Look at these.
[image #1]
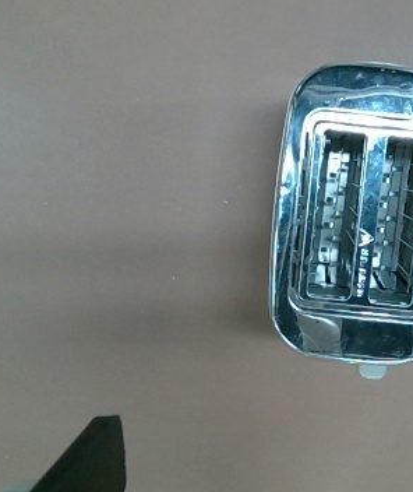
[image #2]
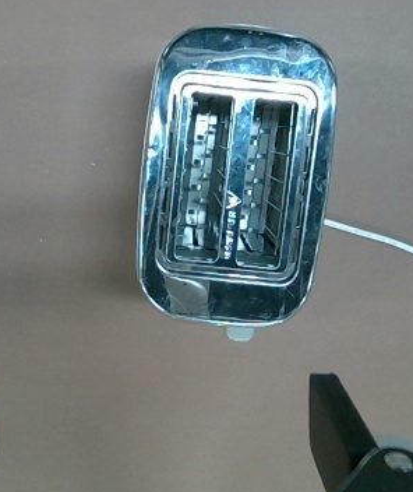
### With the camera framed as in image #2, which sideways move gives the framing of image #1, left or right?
Left

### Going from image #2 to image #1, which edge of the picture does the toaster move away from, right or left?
Left

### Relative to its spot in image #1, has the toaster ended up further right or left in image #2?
Left

